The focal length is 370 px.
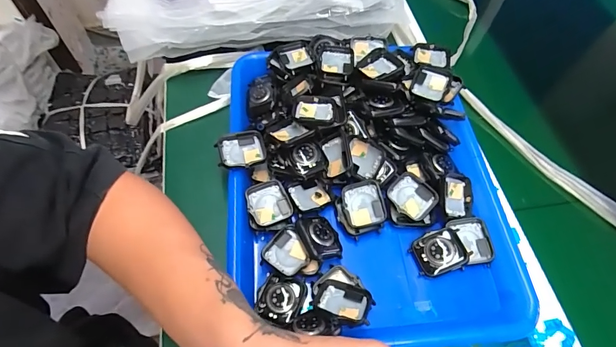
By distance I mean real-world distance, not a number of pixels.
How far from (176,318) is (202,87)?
315 mm

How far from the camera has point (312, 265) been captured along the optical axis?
0.319 metres

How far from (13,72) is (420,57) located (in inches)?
42.56

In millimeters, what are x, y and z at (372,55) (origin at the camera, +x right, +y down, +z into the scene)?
(70, -128, 402)

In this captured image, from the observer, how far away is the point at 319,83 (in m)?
0.388

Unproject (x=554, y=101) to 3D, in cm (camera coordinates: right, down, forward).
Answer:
(136.0, -39.4, 203.4)

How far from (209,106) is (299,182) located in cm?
15.0

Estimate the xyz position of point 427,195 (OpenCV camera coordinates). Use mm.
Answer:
(115, 22, 354)

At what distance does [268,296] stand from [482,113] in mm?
315

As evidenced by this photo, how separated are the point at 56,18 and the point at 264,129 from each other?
1288 millimetres

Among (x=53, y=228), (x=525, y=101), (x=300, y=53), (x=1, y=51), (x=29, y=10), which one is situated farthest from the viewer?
(x=525, y=101)

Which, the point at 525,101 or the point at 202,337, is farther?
the point at 525,101

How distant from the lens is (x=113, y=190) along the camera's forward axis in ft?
0.990

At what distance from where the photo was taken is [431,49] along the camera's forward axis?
1.424ft

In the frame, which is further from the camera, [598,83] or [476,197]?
[598,83]

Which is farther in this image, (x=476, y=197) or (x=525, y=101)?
(x=525, y=101)

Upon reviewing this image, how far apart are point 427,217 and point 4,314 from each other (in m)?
0.344

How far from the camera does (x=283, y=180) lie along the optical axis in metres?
0.363

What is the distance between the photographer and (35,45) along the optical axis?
1101 millimetres

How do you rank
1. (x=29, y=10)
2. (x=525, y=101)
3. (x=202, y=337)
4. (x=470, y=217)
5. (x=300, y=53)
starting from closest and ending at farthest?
(x=202, y=337) → (x=470, y=217) → (x=300, y=53) → (x=29, y=10) → (x=525, y=101)

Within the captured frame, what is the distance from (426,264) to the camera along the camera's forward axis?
32.3 cm

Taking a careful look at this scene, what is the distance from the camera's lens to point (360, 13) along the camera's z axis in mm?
439

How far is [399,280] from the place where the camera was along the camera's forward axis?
0.325m
